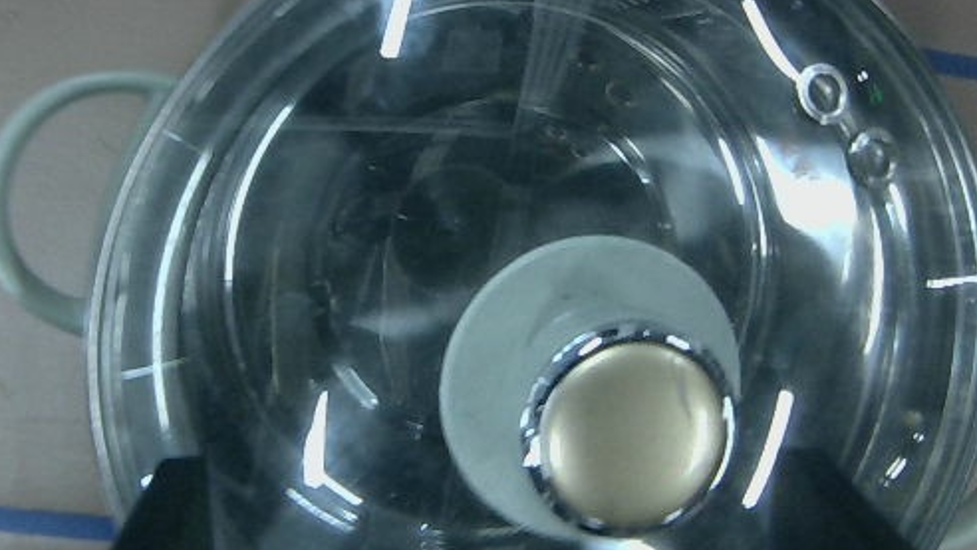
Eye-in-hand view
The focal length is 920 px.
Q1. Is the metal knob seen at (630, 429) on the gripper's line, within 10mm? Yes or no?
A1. No

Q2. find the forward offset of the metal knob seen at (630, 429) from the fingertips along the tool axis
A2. Estimated 1in.

